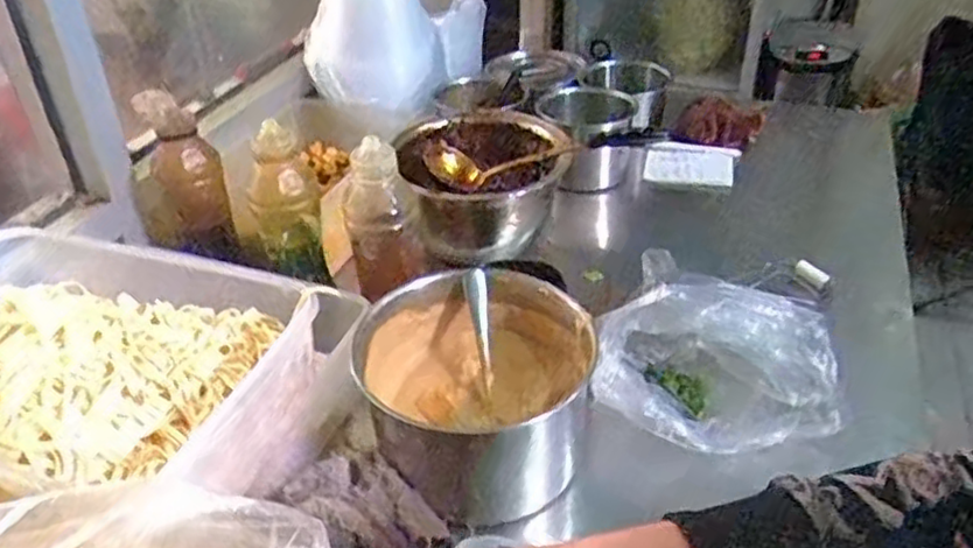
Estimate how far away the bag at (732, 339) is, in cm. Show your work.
Edges: (591, 381), (841, 381)
Actual size across the line of sight ≈ 21.8 cm
Size in the image = 841 − 591 = 250 px
Focal length ≈ 780 px
Depth = focal length × actual size / size in the image = 780 × 21.8 / 250 = 68.0 cm
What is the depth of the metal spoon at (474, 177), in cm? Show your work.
Edges: (426, 150), (668, 139)
Actual size across the line of sight ≈ 28.9 cm
Size in the image = √((668 − 426)² + (150 − 139)²) = 242 px
Depth = focal length × actual size / size in the image = 780 × 28.9 / 242 = 93.1 cm
